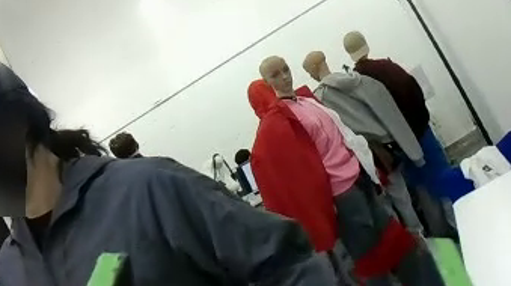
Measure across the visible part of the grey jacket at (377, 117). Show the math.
Actual size: about 80.9 cm
Edges: (331, 74), (422, 159)
Size in the image = sqrt((422 - 331)^2 + (159 - 74)^2) = 125 px
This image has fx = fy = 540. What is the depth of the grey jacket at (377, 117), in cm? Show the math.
Distance from the camera = focal length * actual size / size in the image = 540 * 80.9 / 125 = 349.5 cm
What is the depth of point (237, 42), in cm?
655.5
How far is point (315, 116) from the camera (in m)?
2.600
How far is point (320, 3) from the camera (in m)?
6.305
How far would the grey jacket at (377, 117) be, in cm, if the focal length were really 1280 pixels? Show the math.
Distance from the camera = focal length * actual size / size in the image = 1280 * 80.9 / 125 = 828.4 cm
